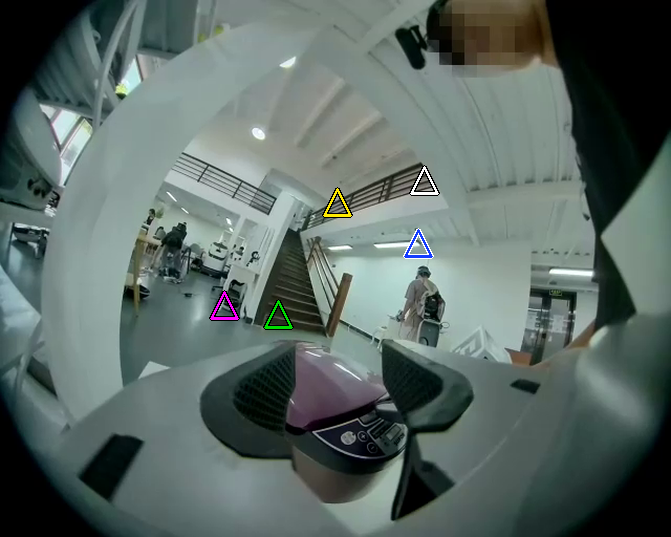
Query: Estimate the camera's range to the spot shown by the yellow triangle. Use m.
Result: 4.93 m.
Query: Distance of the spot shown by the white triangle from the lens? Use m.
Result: 2.65 m.
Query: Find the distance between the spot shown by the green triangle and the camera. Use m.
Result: 2.64 m.
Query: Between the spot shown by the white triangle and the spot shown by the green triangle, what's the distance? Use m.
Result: 3.71 m.
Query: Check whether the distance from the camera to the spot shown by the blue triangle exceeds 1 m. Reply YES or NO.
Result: YES.
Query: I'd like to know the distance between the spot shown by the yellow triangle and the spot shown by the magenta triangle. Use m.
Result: 4.24 m.
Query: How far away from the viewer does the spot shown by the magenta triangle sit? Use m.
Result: 2.13 m.
